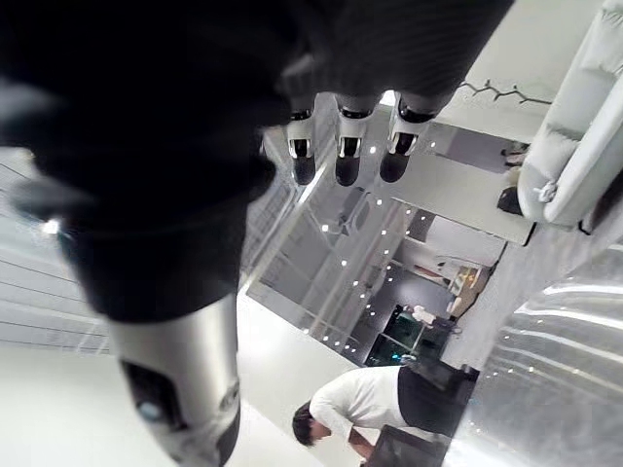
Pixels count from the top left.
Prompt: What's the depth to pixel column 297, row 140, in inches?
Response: 5.8 inches.

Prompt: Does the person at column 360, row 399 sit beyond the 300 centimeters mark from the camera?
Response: No.

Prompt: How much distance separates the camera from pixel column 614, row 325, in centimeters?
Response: 27.7 centimeters.

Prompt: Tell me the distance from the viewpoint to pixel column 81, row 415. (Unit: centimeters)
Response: 139.9 centimeters.

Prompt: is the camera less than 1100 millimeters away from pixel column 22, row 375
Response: No.

